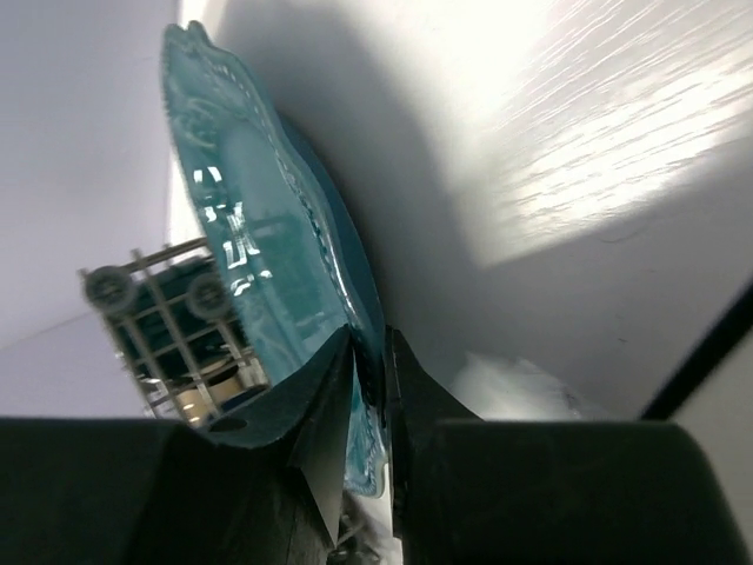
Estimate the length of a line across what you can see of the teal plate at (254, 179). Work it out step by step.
Physical span ≈ 16.9 cm
Opposite edges: (191, 22), (383, 478)
Span in the image = √((383 - 191)² + (478 - 22)²) = 495 px
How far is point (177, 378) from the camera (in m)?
0.314
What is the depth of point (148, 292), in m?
0.314
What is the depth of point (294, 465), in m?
0.061
